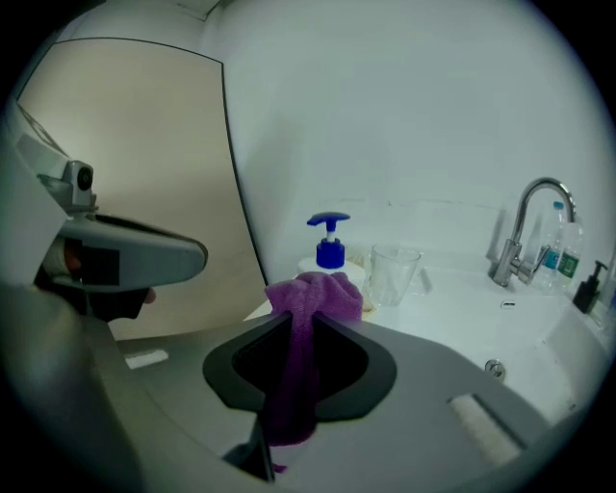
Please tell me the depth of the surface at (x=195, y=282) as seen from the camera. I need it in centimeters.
40.6 centimeters

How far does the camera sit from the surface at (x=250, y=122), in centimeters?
43.8 centimeters

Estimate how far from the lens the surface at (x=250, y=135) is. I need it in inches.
17.9 inches

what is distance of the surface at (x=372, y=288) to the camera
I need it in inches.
9.9 inches

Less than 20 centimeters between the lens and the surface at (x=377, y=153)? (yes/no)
no

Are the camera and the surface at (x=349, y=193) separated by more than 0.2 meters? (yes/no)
yes

